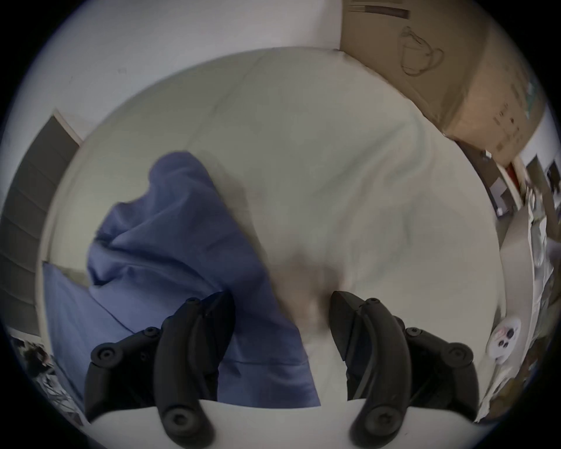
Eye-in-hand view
What's the depth of the point at (260, 209) in this frame? Use cm. 11.3 centimetres.
Which is nearer to us in this shot, the point at (165, 283) or the point at (407, 131)? The point at (165, 283).
Say the depth of the point at (295, 156). Use cm. 12.9 centimetres.
Estimate the camera's range to the point at (135, 217). Use cm. 12.6 centimetres.
How far does the camera sit from the point at (199, 149)? Use cm. 14.1 centimetres.
Depth estimate for the point at (171, 160), please. Use cm. 13.6 centimetres.
Give the 3D distance separating the point at (260, 209) and the point at (171, 160). Use cm. 11.4 centimetres.
